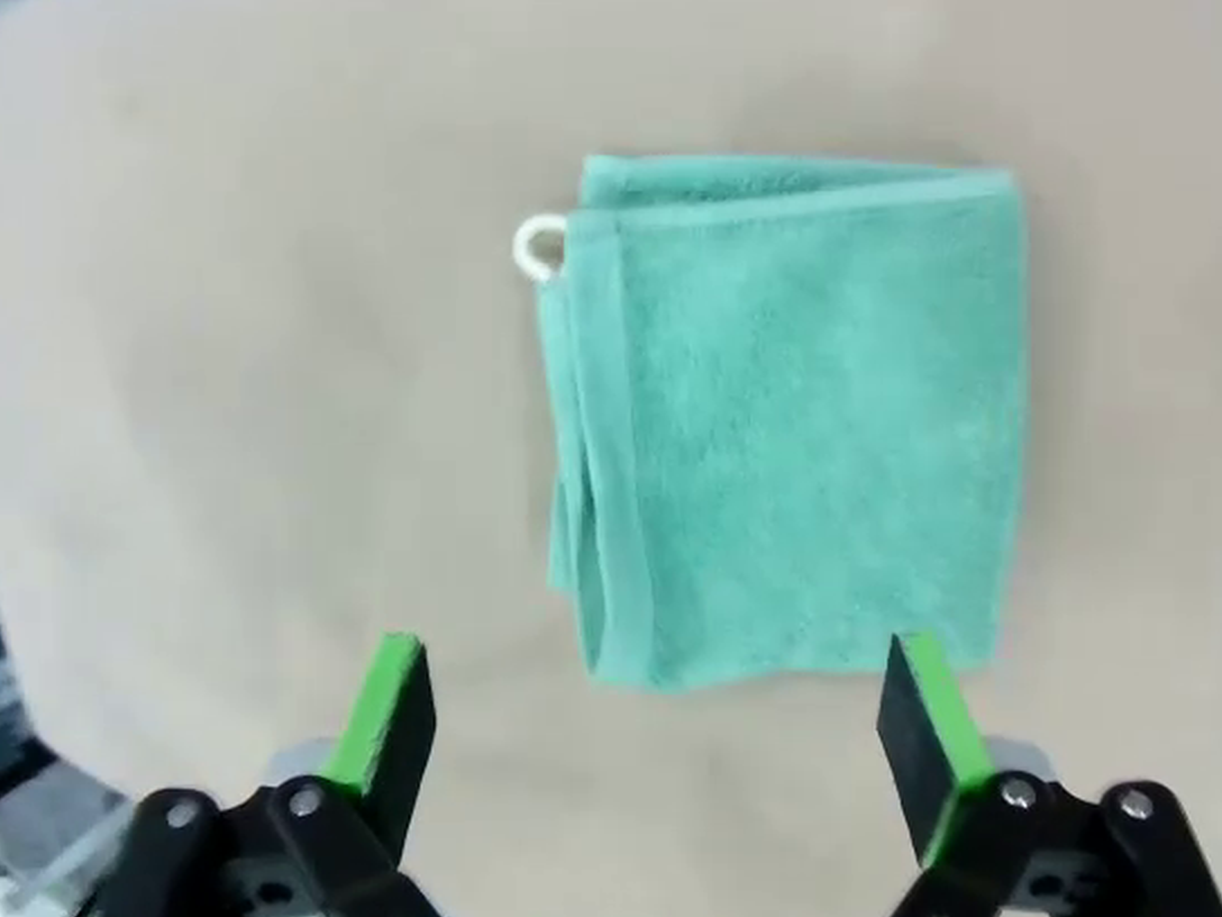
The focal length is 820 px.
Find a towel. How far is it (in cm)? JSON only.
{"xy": [794, 419], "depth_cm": 30.2}
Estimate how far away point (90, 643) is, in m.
0.479
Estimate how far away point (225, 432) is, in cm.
38.6
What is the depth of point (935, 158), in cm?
26.7
